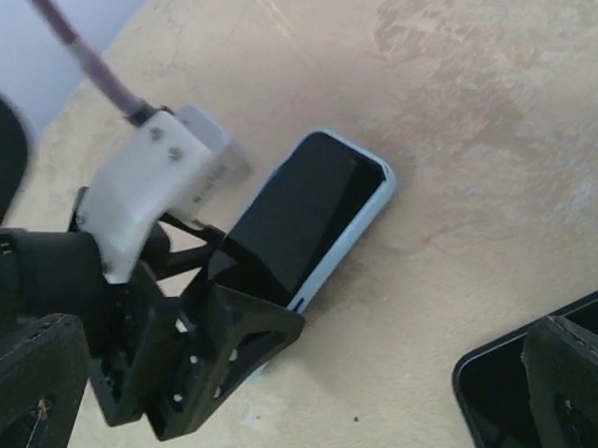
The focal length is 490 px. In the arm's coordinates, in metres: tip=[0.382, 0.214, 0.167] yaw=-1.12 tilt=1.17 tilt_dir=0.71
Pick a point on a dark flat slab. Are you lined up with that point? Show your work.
Dark flat slab: at (500, 394)
Where the gripper would land if lowered straight down: (488, 442)
Gap right in the image ≈ 0.009 m
Gap up in the image ≈ 0.018 m
Image right, in the arm's axes = (cos(yaw), sin(yaw)) = (cos(-1.12), sin(-1.12)) = (0.436, -0.900)
Image up, in the arm's axes = (-sin(yaw), cos(yaw)) = (0.900, 0.436)
Move = gap right × image right + gap up × image up = 0.009 × (0.436, -0.900) + 0.018 × (0.900, 0.436) = (0.020, 0.000) m
Goal = tip + move = (0.382, 0.214) + (0.020, 0.000) = (0.402, 0.214) m
Length of the move = √(0.020² + 0.000²) = 0.02000 m
Lined up (within 0.02 m)? 0.02000 ≥ 0.02, so no
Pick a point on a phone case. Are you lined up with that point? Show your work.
Phone case: at (367, 206)
Where the gripper would land if lowered straight down: (488, 442)
Gap right in the image ≈ -0.039 m
Gap up in the image ≈ 0.120 m
Image right, in the arm's axes = (cos(yaw), sin(yaw)) = (cos(-1.12), sin(-1.12)) = (0.436, -0.900)
Image up, in the arm's axes = (-sin(yaw), cos(yaw)) = (0.900, 0.436)
Move = gap right × image right + gap up × image up = -0.039 × (0.436, -0.900) + 0.120 × (0.900, 0.436) = (0.091, 0.087) m
Goal = tip + move = (0.382, 0.214) + (0.091, 0.087) = (0.473, 0.301) m
Length of the move = √(0.091² + 0.087²) = 0.126 m
Lined up (within 0.02 m)? 0.126 ≥ 0.02, so no
